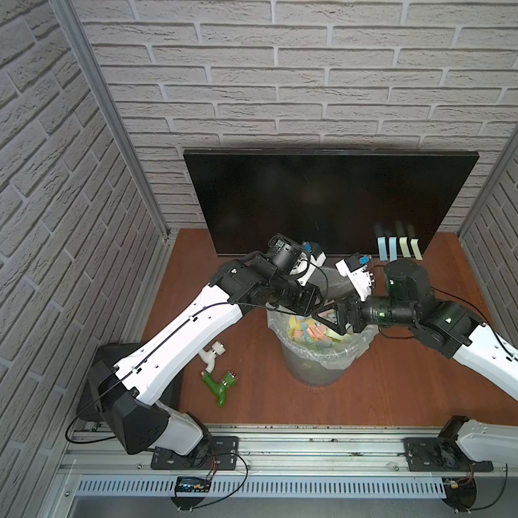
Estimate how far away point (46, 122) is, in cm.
67.2
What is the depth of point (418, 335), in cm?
53.0
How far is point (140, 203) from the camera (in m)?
1.097
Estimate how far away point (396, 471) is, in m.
0.739
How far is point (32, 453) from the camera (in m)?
0.658
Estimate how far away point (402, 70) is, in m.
0.816
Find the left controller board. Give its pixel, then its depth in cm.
(183, 484), 73.4 cm
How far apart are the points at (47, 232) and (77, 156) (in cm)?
21.6
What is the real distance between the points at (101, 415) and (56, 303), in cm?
38.9
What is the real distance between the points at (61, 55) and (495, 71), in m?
1.068
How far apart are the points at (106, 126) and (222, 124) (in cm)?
32.7
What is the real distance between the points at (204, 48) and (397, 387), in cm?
101.7
